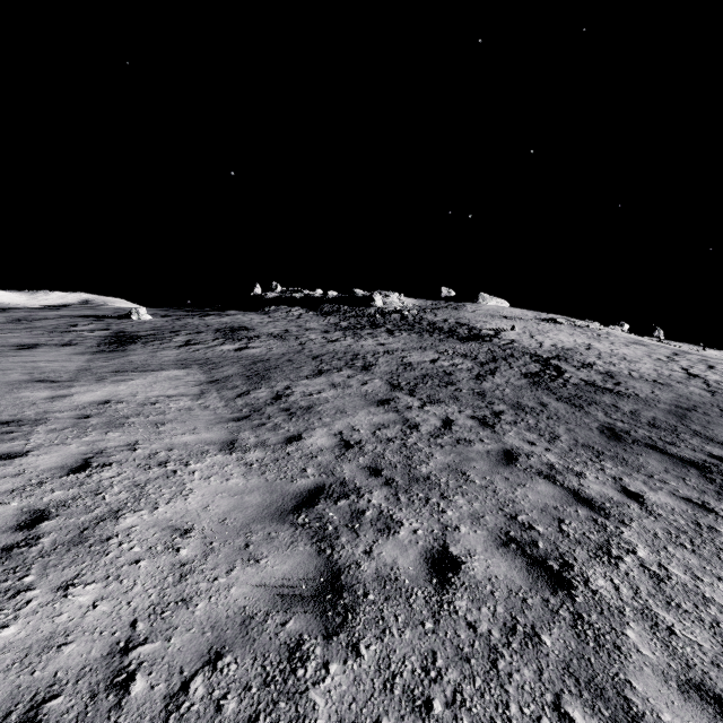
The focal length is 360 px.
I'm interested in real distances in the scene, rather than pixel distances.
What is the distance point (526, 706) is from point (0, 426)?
8129 mm

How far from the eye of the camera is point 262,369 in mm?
13766

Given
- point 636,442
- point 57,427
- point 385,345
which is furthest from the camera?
point 385,345

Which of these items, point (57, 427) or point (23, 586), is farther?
point (57, 427)

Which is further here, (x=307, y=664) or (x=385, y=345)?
(x=385, y=345)

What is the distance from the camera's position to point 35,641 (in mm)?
2398

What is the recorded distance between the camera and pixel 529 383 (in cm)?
1395

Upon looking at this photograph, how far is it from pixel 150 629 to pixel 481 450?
6040 mm

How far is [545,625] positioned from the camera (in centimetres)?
291

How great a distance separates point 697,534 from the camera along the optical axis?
4715 mm

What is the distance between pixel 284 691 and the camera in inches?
88.0

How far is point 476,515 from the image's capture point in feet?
15.1

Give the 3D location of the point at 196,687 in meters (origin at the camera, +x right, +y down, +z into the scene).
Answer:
(-1.02, 2.00, 2.22)

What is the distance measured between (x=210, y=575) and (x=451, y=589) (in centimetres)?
215

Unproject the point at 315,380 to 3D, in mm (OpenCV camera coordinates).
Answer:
(-1598, 651, 12625)

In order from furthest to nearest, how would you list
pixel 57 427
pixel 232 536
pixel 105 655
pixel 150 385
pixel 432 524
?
pixel 150 385 > pixel 57 427 > pixel 432 524 > pixel 232 536 > pixel 105 655

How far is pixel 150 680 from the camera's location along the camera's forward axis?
7.34 ft

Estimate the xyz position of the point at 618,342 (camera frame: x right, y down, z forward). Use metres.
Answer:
(21.84, -1.58, 30.72)

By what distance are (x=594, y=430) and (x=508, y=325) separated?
93.2 ft

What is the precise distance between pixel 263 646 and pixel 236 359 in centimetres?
1408

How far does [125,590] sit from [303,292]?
64287mm

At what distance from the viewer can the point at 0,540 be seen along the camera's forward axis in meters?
3.28

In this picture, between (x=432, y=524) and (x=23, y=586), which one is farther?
(x=432, y=524)
